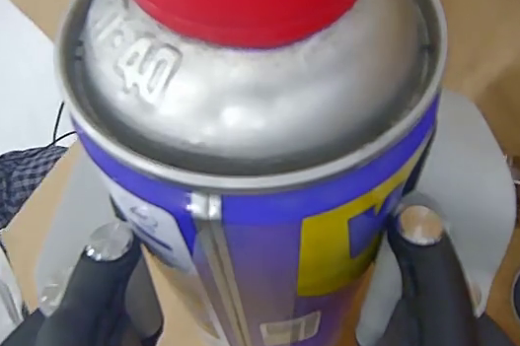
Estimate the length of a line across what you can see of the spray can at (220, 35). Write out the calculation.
Actual size ≈ 6.2 cm
Endpoints: (66, 19), (444, 59)
Apparent size = sqrt((444 - 66)^2 + (59 - 19)^2) = 380 px
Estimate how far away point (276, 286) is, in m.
0.09
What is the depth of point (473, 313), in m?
0.07
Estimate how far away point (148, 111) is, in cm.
6.8
